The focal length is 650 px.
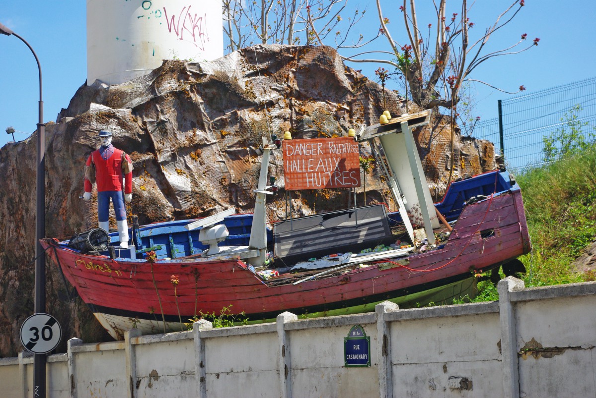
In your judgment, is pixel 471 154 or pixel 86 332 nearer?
pixel 86 332

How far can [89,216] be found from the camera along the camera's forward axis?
14359 mm

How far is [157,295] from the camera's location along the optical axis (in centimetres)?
1182

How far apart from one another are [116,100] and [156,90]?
3.60 feet

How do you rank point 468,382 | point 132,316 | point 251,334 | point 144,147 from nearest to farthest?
point 468,382 < point 251,334 < point 132,316 < point 144,147

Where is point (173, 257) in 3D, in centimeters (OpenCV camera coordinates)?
(-257, 121, 1334)

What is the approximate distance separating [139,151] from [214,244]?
3.88 m

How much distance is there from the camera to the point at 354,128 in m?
17.2

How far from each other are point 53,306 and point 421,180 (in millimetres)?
8873

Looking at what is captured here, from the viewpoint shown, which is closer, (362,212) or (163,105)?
(362,212)

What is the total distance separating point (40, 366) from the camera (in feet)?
42.8

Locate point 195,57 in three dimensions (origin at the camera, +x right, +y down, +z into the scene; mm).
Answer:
(-2829, -3905, 17828)

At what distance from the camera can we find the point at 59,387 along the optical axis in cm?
1330

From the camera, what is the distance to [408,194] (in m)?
12.9

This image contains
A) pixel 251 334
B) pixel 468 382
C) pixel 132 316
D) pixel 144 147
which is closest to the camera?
pixel 468 382

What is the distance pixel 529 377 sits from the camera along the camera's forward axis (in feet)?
24.3

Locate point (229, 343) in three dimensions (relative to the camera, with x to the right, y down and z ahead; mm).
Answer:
(-1121, 2381, 10609)

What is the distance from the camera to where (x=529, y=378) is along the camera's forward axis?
739cm

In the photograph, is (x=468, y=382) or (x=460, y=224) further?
(x=460, y=224)

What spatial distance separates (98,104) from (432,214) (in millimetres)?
8420

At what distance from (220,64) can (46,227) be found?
590 cm

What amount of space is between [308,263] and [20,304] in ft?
26.0

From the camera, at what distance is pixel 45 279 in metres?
13.3
